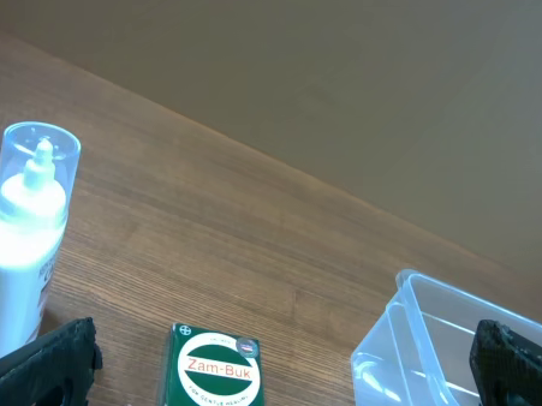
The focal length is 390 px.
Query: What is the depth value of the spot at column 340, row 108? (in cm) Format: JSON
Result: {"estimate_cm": 56.8}
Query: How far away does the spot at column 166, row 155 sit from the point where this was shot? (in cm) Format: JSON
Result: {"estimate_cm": 48.5}
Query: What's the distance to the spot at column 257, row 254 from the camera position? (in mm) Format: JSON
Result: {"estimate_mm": 408}
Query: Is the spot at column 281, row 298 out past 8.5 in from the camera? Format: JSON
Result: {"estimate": true}
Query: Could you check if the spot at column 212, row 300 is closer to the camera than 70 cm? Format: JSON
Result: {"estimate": true}
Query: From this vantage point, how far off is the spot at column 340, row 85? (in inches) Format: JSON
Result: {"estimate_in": 21.7}
